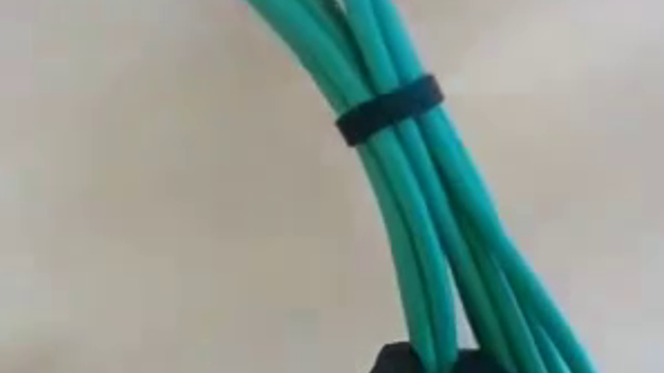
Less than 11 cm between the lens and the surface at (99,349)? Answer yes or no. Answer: no
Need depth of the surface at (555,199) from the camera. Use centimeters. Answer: 17.4 cm
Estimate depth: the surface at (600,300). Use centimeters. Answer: 18.1 cm
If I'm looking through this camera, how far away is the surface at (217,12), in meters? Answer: 0.159 m
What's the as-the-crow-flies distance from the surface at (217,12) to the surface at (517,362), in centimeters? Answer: 10.0 cm
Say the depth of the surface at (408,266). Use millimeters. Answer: 99 mm
